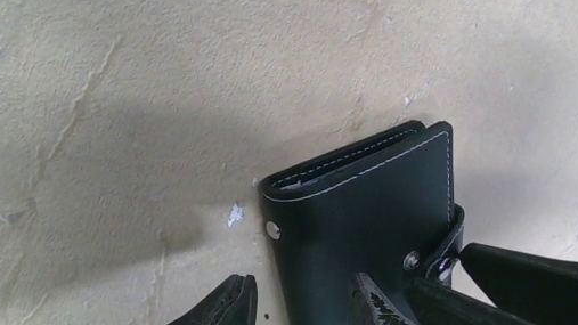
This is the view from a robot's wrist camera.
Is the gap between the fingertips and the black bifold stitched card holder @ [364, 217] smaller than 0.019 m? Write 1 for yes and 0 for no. 0
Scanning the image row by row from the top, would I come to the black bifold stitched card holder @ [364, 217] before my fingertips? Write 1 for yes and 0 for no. 1
